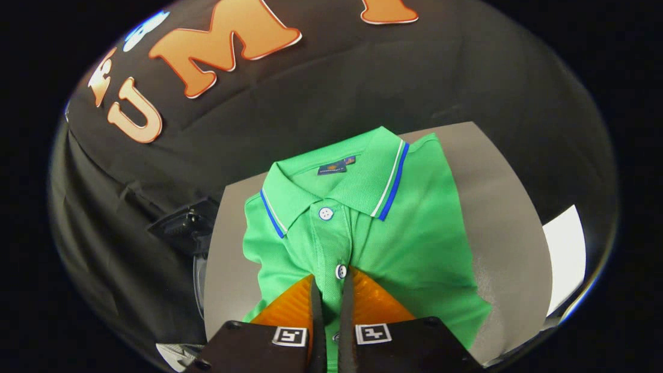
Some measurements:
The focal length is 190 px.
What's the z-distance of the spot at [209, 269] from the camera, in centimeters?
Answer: 20.0 centimeters
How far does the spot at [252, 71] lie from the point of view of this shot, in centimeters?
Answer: 43.6 centimeters
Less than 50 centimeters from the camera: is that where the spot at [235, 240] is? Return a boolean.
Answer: true
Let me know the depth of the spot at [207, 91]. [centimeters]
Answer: 45.2 centimeters
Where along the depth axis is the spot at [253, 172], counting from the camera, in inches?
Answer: 31.7 inches
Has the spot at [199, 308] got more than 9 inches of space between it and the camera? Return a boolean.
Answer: true
